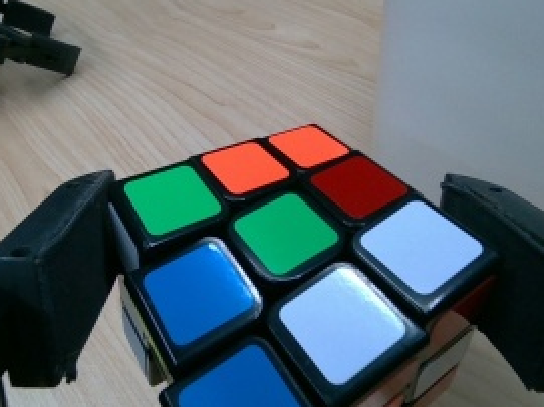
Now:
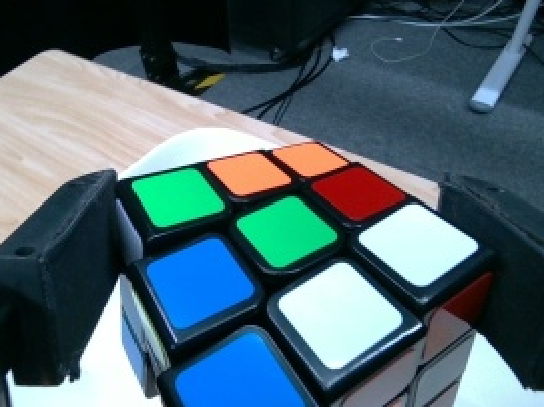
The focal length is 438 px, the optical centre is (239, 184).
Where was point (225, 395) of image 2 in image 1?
moved
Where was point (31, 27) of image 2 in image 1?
out of view
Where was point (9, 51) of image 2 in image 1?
out of view
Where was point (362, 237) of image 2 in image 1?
moved
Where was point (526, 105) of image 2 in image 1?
out of view
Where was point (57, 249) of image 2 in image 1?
on the gripper
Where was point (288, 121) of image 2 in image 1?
hidden
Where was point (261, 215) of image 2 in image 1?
moved
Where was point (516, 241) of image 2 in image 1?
on the gripper
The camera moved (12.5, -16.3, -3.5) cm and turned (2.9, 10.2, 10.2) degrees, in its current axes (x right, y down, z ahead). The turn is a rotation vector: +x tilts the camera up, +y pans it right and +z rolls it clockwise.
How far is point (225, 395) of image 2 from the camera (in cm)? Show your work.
Match in image 1: it moved, so can't triangulate
Estimated depth ≈ 6.0 cm
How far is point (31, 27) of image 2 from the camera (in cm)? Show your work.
Match in image 1: out of view, so can't triangulate
Estimated depth ≈ 113.5 cm
